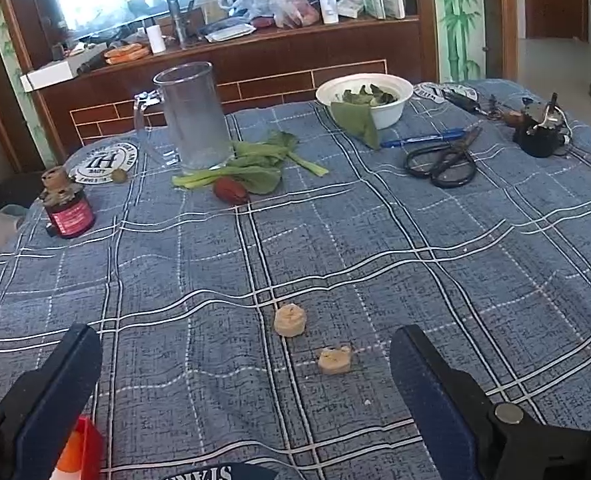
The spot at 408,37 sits 0.94m from the camera.
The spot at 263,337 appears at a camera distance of 0.32m.
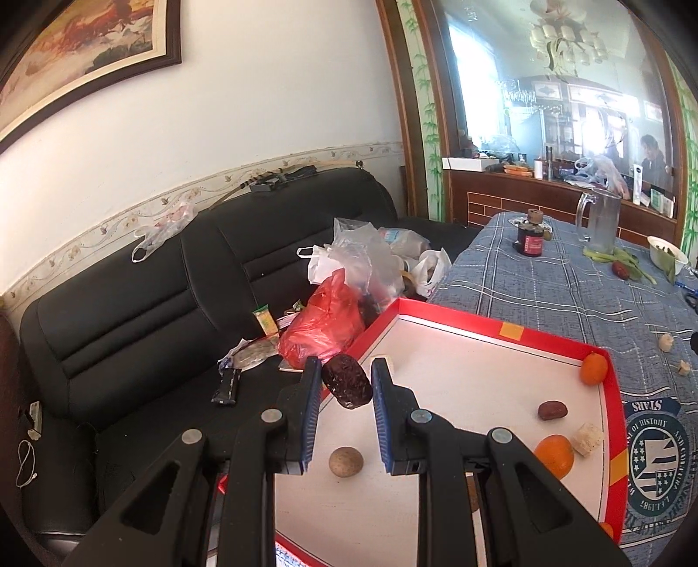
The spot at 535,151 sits 0.92m from the camera.
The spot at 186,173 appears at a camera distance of 0.88m.
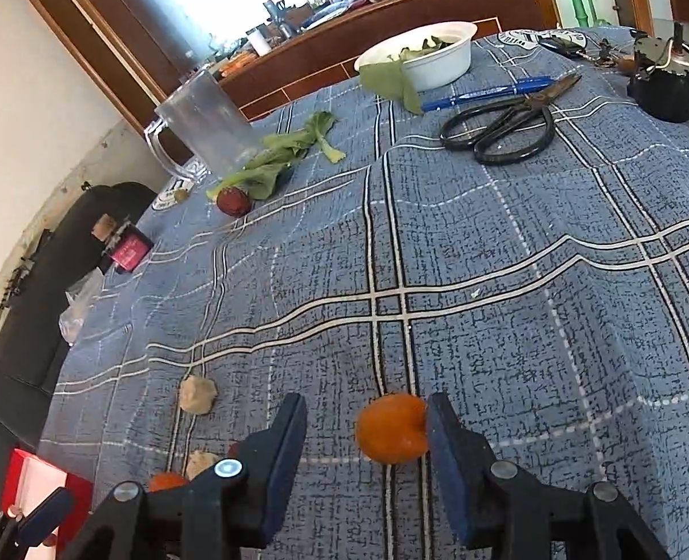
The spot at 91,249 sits 1.04m from the camera.
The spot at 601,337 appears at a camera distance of 0.11m.
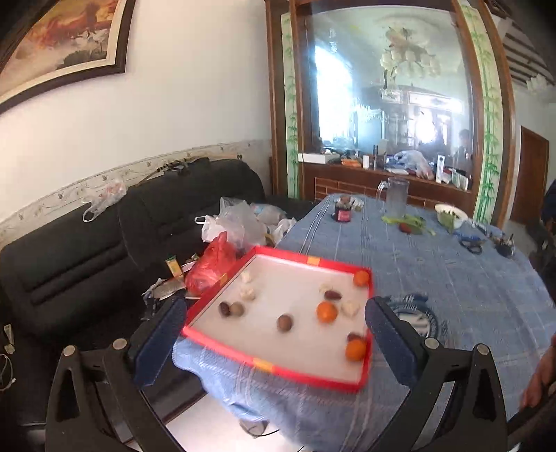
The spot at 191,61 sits 1.02m from the camera.
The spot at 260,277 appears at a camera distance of 0.41m.
